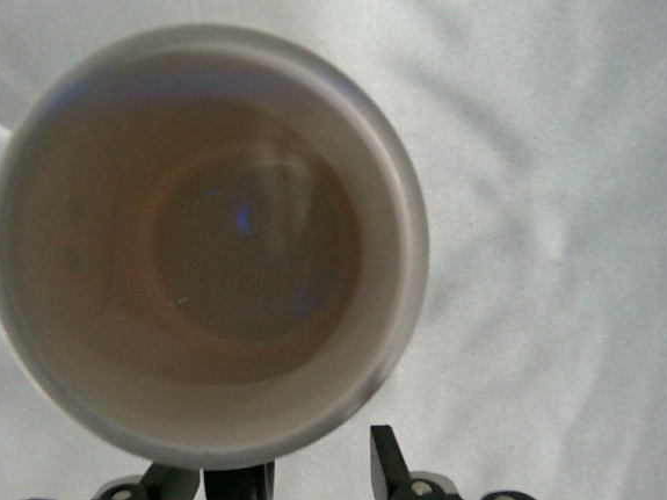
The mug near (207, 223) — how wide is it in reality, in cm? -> Approximately 10 cm
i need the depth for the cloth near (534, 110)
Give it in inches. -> Approximately 7 in
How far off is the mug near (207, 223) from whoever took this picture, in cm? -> Approximately 16 cm
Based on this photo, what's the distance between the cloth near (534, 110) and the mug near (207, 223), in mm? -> Approximately 141 mm
